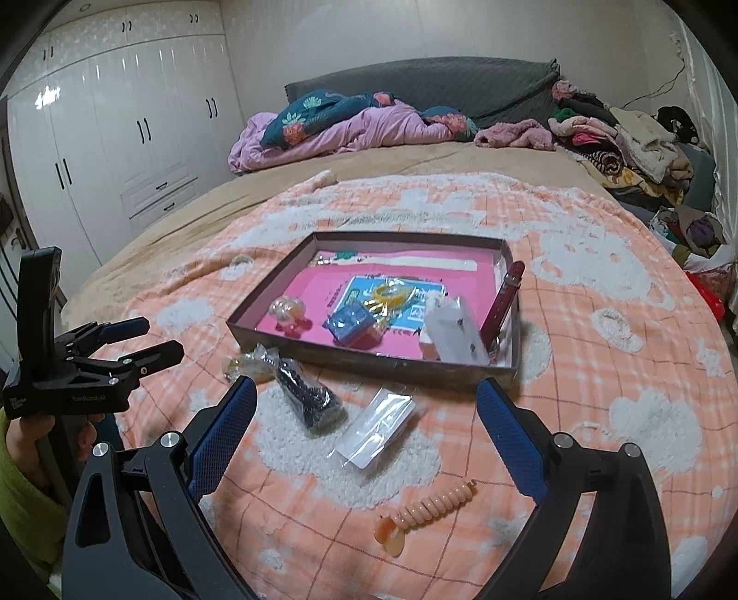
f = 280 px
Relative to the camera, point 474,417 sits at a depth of 21 centimetres.
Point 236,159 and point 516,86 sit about 192 centimetres from each other.
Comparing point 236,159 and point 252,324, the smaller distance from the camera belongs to point 252,324.
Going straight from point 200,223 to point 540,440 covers 106 centimetres.
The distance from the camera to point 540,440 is 7 centimetres.
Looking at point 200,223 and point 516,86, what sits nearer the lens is point 200,223.
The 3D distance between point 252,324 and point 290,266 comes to 11 centimetres.
